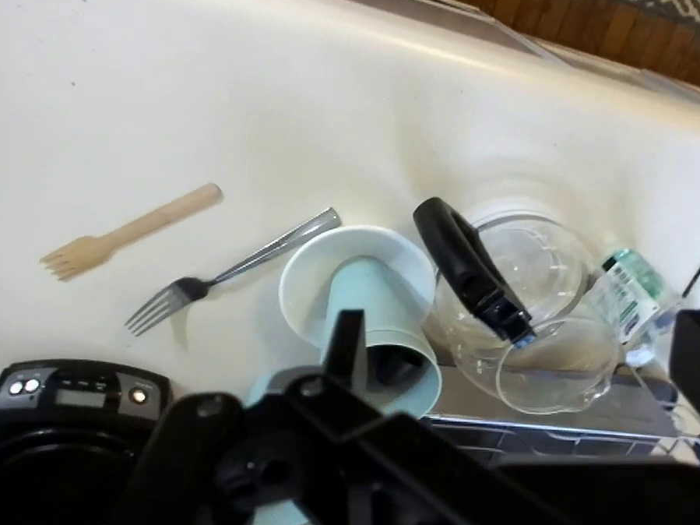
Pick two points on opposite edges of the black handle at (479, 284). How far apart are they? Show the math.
True size ≈ 12.8 cm
Edge pixels: (426, 200), (517, 345)
Size in the image = √((517 − 426)² + (345 − 200)²) = 171 px
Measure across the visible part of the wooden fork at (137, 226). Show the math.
True size ≈ 15.9 cm
Edge pixels: (50, 270), (217, 186)
Size in the image = √((217 − 50)² + (270 − 186)²) = 187 px
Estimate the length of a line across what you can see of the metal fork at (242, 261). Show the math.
True size ≈ 21.9 cm
Edge pixels: (125, 326), (335, 210)
Size in the image = √((335 − 125)² + (326 − 210)²) = 240 px
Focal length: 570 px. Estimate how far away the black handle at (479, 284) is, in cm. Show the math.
Depth = focal length × true size / size in the image = 570 × 12.8 / 171 = 42.7 cm
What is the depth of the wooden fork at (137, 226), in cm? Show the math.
Depth = focal length × true size / size in the image = 570 × 15.9 / 187 = 48.5 cm
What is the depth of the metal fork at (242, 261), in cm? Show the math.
Depth = focal length × true size / size in the image = 570 × 21.9 / 240 = 52.0 cm
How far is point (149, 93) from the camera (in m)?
0.416
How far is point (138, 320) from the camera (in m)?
0.513
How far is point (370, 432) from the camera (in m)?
0.094
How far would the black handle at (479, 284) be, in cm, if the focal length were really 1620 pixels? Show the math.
Depth = focal length × true size / size in the image = 1620 × 12.8 / 171 = 121.3 cm
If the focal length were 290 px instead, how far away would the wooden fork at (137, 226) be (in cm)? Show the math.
Depth = focal length × true size / size in the image = 290 × 15.9 / 187 = 24.7 cm
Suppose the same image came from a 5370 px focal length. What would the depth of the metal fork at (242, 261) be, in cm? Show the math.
Depth = focal length × true size / size in the image = 5370 × 21.9 / 240 = 490.0 cm
